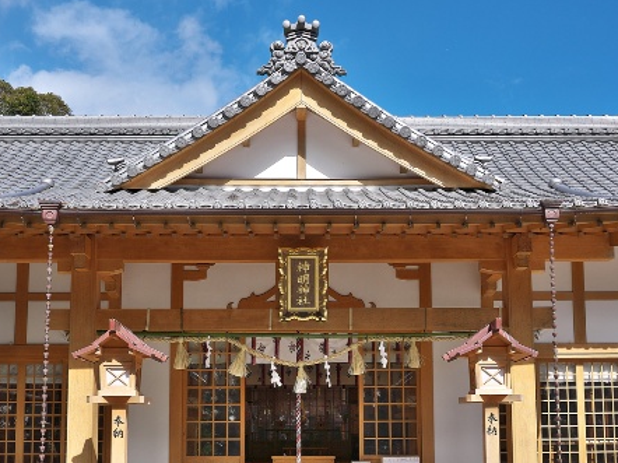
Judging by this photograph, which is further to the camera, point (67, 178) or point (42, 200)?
point (67, 178)

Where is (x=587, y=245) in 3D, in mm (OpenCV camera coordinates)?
(3904, 205, 11232)

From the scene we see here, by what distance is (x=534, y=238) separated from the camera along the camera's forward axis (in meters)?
11.2

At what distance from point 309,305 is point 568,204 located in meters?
3.56

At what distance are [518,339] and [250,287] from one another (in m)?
4.34

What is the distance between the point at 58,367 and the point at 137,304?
159cm

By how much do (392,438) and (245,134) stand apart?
5.27m

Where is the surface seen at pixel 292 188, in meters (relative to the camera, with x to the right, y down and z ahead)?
(-0.24, -0.62, 11.70)

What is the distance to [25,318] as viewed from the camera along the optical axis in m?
12.5

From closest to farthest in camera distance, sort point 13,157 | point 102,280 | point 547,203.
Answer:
point 547,203
point 102,280
point 13,157

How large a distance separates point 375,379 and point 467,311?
242 centimetres

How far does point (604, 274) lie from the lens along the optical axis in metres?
12.8

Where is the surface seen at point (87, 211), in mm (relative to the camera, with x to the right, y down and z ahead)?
(-2772, -238, 10001)

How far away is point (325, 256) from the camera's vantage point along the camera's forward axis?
10.8m

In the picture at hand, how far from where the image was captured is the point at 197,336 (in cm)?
1078

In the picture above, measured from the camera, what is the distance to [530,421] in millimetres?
10627

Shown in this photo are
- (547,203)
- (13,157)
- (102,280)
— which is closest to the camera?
(547,203)

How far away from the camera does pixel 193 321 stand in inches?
426

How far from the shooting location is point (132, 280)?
12.6m

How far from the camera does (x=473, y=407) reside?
1239cm

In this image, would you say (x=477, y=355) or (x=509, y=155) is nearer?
(x=477, y=355)

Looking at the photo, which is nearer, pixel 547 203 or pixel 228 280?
pixel 547 203

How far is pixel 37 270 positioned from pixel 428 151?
21.0 ft
